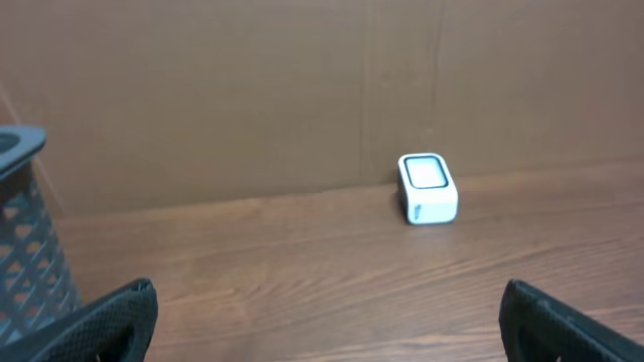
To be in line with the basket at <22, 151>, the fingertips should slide 258 mm to the left.
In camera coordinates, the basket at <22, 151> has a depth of 278 mm.
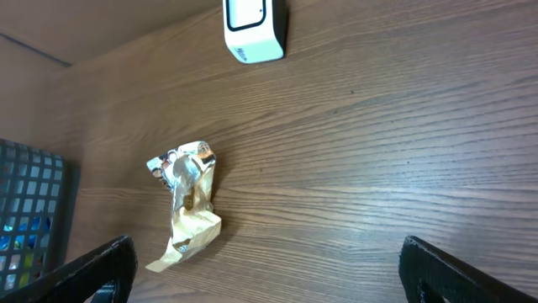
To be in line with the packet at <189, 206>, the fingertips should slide 116 mm to the left.
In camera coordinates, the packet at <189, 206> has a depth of 404 mm.
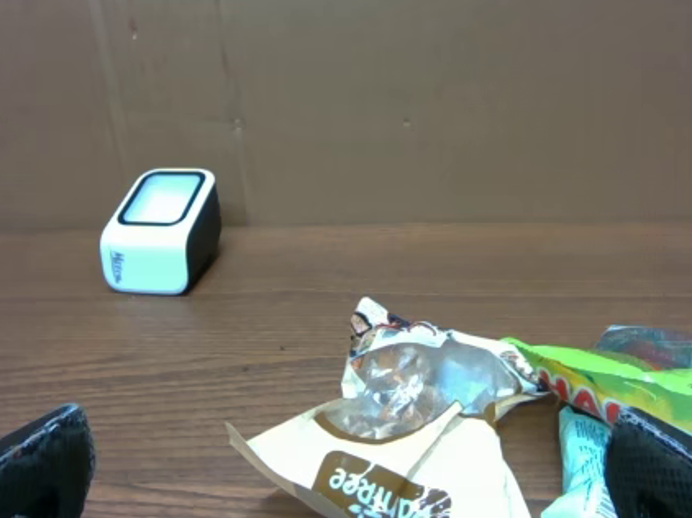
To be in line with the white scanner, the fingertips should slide 178 mm to the left.
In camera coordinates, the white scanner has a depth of 501 mm.
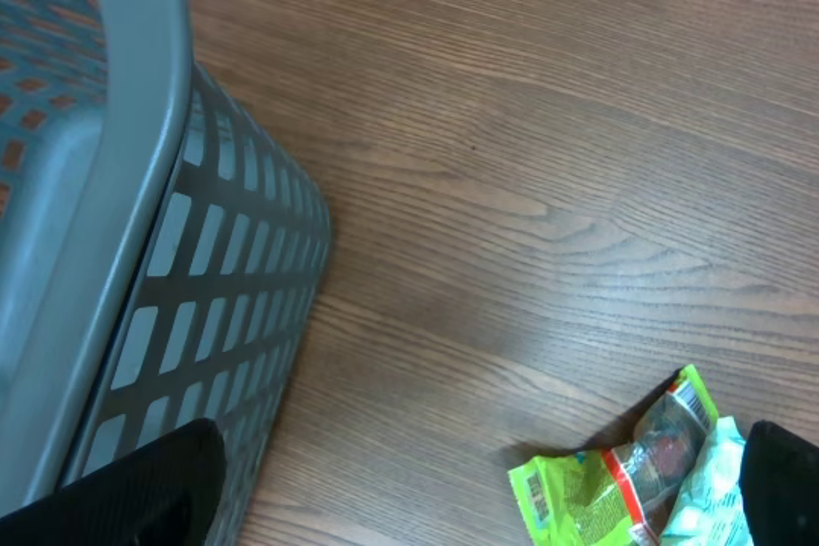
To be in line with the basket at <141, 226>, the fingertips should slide 73 mm to the left.
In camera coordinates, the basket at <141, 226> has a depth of 108 mm.
